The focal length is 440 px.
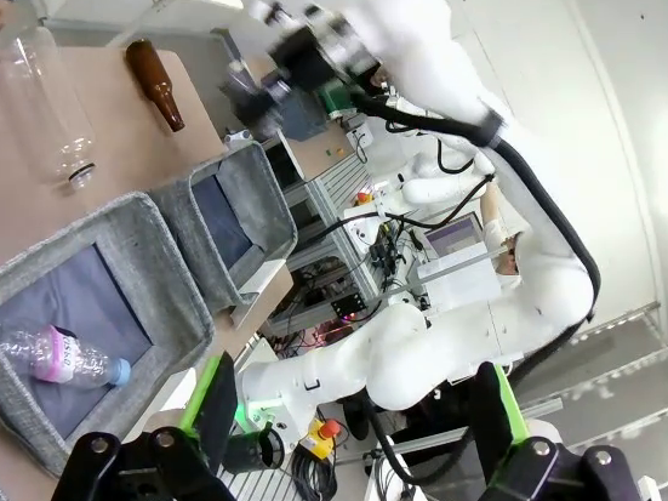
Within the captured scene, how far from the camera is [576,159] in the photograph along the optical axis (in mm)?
3058

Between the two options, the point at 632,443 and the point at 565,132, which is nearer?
the point at 632,443

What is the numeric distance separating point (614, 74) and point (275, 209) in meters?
3.089

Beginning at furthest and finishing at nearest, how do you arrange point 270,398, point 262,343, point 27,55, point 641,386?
point 641,386, point 262,343, point 270,398, point 27,55

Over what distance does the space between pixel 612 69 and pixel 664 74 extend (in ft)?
2.102

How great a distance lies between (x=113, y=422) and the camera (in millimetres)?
435

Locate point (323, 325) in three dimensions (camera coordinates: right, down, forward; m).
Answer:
(-0.059, 0.413, 2.395)

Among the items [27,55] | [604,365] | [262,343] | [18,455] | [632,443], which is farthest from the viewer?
[604,365]

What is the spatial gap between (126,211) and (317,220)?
1614mm

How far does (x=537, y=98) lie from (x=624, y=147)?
80.6 centimetres

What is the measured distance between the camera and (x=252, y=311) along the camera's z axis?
0.822 metres

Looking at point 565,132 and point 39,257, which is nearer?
point 39,257

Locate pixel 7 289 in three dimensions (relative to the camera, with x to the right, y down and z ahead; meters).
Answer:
(-0.338, 0.038, 0.367)

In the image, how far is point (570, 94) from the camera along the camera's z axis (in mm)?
2943

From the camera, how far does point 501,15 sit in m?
2.935

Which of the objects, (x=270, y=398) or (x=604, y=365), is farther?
(x=604, y=365)

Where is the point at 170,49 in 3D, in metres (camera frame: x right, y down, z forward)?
(-1.045, -1.301, 2.498)

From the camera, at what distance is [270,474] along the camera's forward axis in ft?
2.830

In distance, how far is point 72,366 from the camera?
0.388 meters

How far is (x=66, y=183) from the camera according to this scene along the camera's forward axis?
51.9 centimetres

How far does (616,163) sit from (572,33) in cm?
107.3

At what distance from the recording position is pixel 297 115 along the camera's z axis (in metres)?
1.730

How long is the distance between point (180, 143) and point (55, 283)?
41.9 cm
